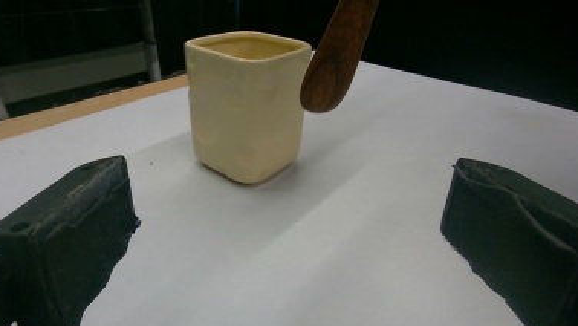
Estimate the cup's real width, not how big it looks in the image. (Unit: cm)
9.9 cm

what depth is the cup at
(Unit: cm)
23.0 cm

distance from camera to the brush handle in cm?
20.0 cm

